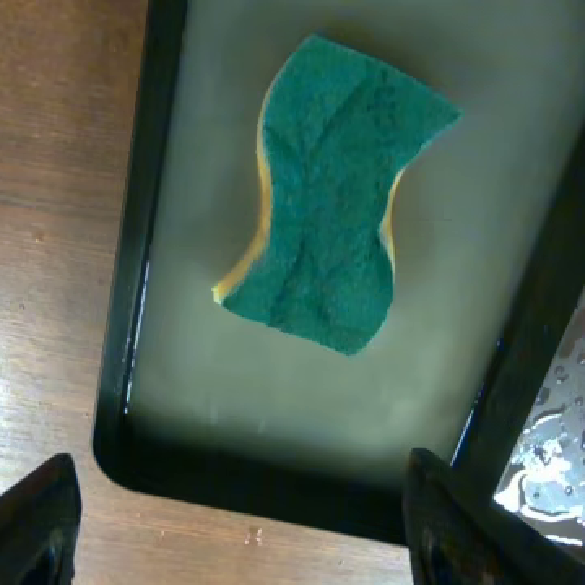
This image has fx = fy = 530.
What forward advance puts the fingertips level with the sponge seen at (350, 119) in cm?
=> The sponge seen at (350, 119) is 14.0 cm ahead.
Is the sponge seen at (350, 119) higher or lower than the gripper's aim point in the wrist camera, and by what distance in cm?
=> Offset is 4.3 cm up.
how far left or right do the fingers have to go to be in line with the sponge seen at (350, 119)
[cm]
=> Looks like 4.1 cm to the right.
